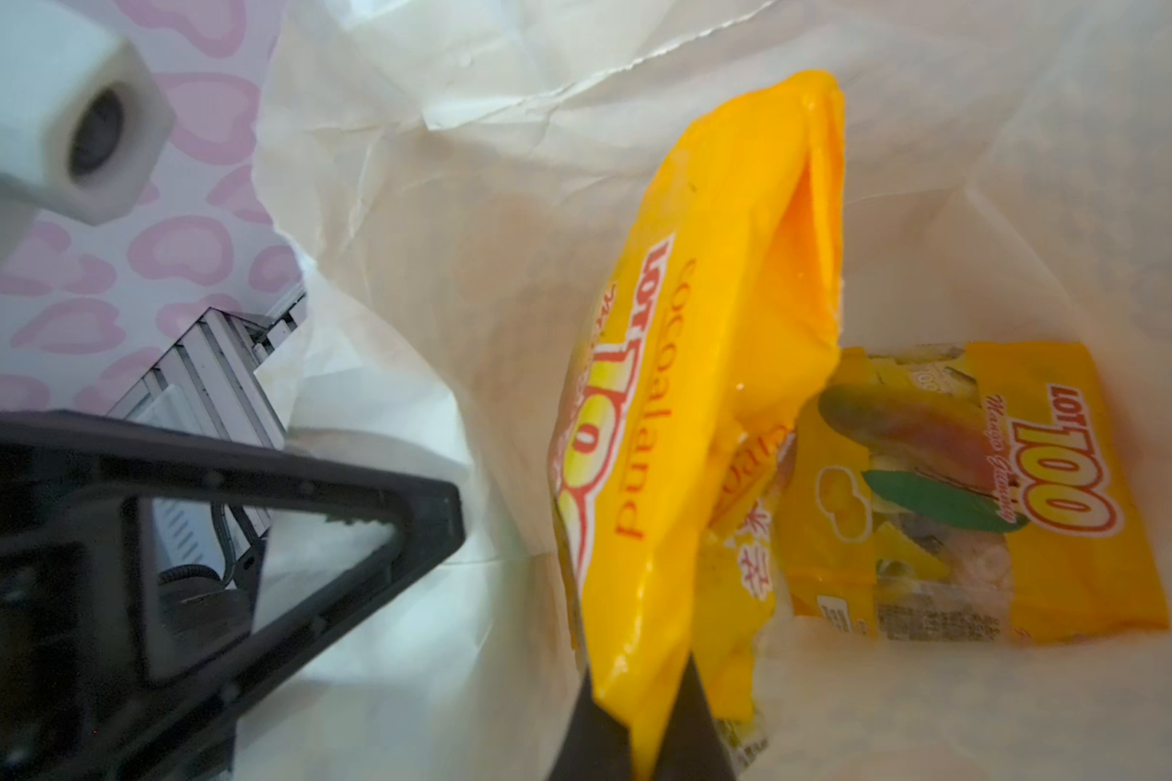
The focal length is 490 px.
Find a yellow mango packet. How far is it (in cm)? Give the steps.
Location: (706, 351)
Opposite edges: (615, 717), (772, 87)
Span in pixels = √((772 − 615)² + (717 − 87)²) = 649 px
Actual span ≈ 9.6 cm
Distance from the camera = focal length × actual span / span in pixels = 490 × 9.6 / 649 = 7.2 cm
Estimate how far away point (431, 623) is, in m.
0.121
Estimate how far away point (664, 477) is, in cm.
6.7
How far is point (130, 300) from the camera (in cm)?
42.1
